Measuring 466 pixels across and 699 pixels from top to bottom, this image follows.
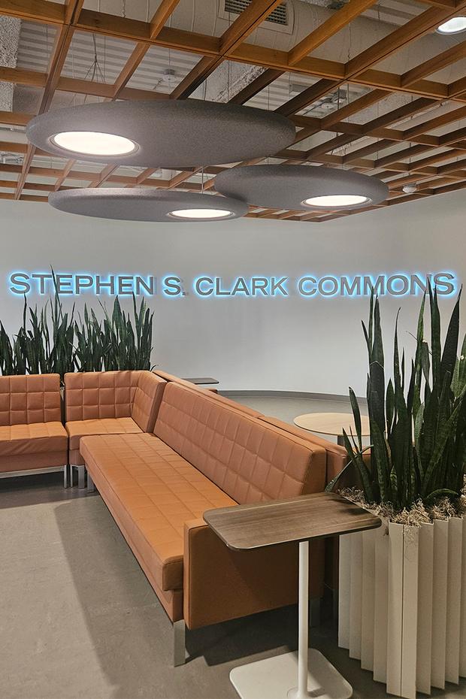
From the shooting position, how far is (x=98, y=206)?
447 cm

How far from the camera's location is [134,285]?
812cm

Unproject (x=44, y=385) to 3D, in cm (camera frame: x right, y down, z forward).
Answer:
(-166, 32, 480)

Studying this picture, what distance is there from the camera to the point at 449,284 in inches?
274

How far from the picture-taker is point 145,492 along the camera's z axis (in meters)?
3.00

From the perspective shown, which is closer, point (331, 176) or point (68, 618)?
point (68, 618)

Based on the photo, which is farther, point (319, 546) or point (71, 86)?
point (71, 86)

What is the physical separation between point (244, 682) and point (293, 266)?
280 inches

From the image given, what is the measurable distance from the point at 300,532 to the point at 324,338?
6808 millimetres

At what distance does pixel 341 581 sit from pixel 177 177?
4516 millimetres

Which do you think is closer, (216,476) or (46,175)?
(216,476)

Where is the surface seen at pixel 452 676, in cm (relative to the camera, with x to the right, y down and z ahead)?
(83, 123, 206)

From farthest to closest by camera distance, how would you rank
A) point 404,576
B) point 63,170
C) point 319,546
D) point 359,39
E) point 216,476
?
point 63,170 > point 359,39 > point 216,476 > point 319,546 > point 404,576

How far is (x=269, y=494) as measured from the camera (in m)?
2.52

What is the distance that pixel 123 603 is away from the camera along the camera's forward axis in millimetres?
2656

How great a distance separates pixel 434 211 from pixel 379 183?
11.7 feet

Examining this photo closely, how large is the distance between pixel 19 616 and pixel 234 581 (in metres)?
1.09

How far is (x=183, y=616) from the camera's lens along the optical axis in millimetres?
2182

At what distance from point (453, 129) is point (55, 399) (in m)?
4.63

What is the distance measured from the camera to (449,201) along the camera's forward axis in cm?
698

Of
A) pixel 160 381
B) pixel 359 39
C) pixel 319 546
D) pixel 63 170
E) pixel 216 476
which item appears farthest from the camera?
pixel 63 170

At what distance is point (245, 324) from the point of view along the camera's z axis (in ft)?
28.6

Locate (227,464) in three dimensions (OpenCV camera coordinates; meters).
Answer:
(-0.03, 0.64, 3.03)
